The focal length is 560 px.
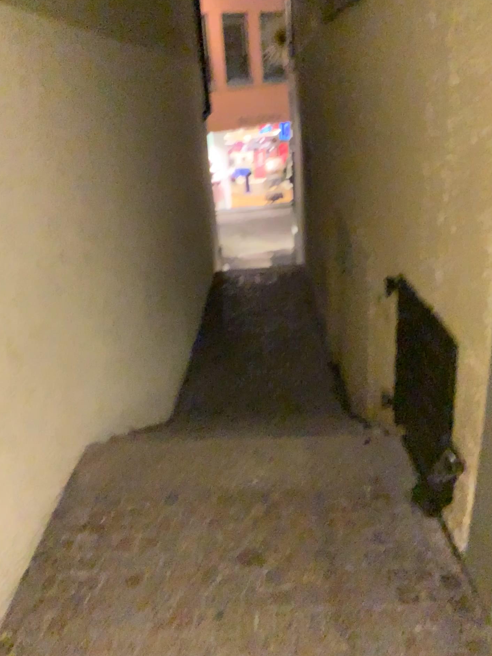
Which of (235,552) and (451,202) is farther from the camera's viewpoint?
(235,552)

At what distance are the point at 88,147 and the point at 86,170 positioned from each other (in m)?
0.13

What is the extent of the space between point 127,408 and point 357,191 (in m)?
1.75

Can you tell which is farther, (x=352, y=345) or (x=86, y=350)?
(x=352, y=345)

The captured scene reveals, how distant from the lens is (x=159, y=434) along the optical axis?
2.74m

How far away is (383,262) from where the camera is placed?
2542 mm

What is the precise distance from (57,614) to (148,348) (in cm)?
206

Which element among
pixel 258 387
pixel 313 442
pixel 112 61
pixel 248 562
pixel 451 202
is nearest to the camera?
pixel 451 202

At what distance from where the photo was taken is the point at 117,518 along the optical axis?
1.94 metres

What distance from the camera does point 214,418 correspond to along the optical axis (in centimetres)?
346

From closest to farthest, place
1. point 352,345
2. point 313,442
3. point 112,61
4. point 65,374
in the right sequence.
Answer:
point 65,374 → point 313,442 → point 112,61 → point 352,345

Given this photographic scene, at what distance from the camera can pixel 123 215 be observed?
3.13 meters

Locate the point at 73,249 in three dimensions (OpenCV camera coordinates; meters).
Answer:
(-0.72, -0.33, 2.32)

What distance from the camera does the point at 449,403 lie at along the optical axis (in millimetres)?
1722

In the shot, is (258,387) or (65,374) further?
(258,387)

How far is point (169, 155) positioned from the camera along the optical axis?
476 cm

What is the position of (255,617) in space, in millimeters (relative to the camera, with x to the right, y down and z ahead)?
(27, 796, 1540)

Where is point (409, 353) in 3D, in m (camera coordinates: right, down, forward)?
(0.64, 0.10, 2.17)

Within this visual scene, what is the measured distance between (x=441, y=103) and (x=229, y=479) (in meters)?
1.45

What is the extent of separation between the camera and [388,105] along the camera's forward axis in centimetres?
216

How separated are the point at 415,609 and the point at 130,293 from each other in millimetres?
2238

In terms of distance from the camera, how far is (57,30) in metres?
2.27

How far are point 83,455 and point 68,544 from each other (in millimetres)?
504
